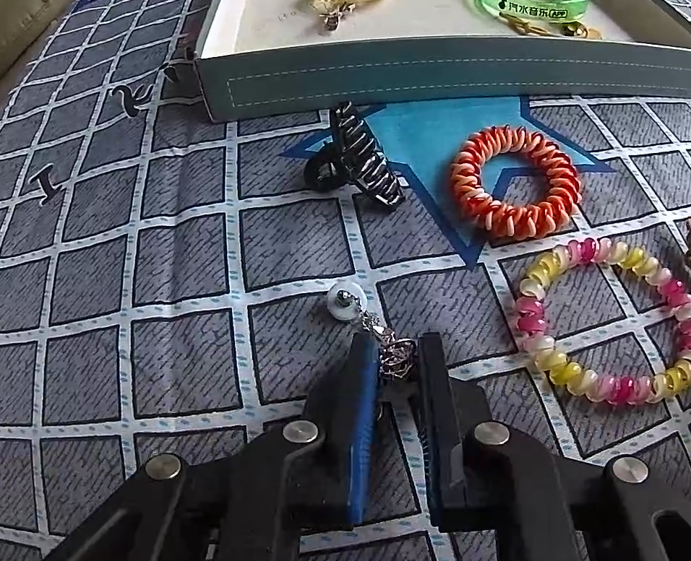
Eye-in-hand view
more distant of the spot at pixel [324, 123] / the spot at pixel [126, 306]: the spot at pixel [324, 123]
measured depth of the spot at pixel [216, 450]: 119 mm
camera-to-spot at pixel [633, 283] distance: 138 mm
